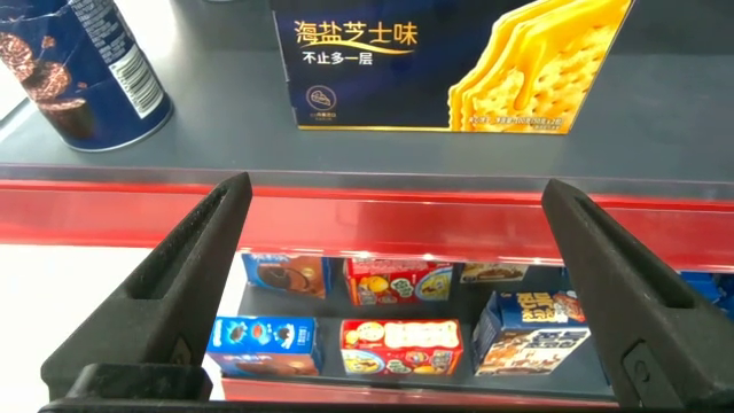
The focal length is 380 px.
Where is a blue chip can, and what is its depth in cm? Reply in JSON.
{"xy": [93, 69], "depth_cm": 17.6}
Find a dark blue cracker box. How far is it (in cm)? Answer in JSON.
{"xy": [446, 63], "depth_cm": 17.7}
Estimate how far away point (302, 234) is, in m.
0.198
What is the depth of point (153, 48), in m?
0.278
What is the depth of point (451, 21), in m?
0.161
